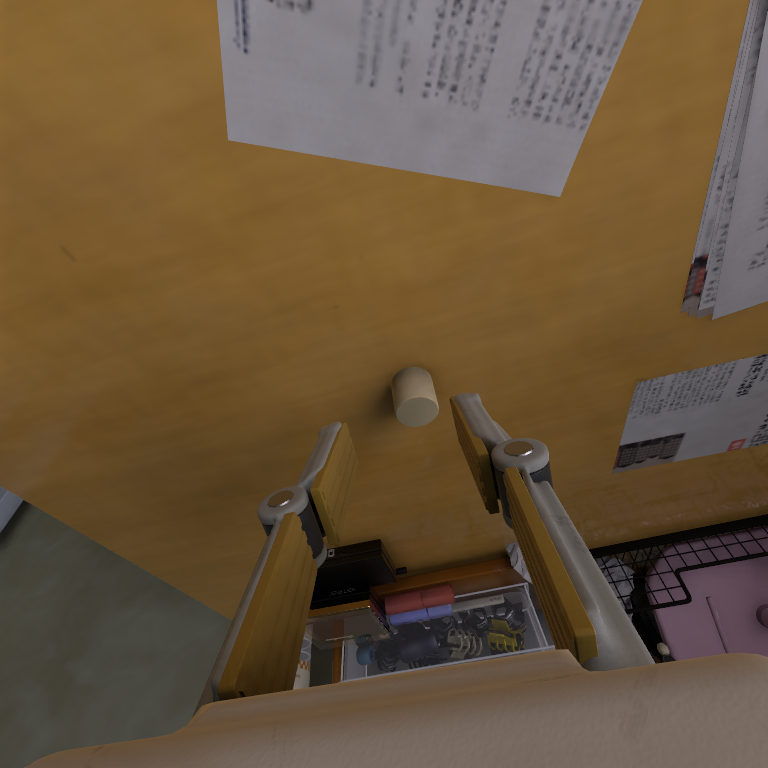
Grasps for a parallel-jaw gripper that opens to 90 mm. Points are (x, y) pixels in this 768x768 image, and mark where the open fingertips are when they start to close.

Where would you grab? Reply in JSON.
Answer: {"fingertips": [[375, 395], [450, 381]]}

